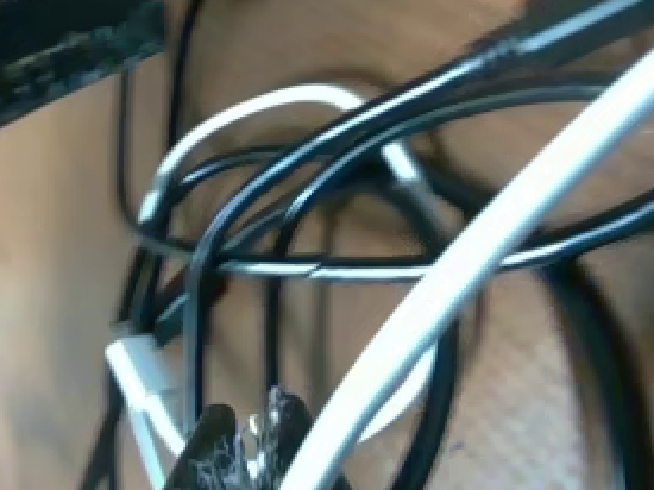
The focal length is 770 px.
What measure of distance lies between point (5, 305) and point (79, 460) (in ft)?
0.369

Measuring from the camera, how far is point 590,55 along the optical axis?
0.398 ft

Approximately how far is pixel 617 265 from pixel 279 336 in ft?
0.266

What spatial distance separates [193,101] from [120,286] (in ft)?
0.218

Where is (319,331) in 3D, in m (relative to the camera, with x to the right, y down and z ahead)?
(-0.002, 0.018, 0.165)

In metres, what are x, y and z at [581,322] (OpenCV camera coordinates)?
(0.036, 0.011, 0.117)

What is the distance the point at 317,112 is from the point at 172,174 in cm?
5.1

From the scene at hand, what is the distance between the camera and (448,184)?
0.139m

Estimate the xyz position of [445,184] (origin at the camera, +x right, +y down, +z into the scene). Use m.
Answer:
(0.020, -0.011, 0.139)

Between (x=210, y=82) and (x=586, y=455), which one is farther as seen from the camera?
(x=210, y=82)

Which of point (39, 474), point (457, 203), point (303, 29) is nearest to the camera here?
point (457, 203)

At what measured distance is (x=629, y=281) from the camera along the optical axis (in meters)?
0.114

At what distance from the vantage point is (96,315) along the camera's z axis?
25.6 cm

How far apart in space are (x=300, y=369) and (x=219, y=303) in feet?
0.119

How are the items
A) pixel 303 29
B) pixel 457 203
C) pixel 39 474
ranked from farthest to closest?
pixel 39 474 > pixel 303 29 > pixel 457 203

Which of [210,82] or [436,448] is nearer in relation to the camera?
[436,448]

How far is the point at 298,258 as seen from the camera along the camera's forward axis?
0.501 feet

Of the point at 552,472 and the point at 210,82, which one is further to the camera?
the point at 210,82

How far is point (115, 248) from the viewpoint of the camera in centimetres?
25.0

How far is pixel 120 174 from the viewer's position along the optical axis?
0.823ft

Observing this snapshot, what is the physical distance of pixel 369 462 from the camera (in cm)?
14.9

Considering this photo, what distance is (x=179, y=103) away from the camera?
8.84 inches
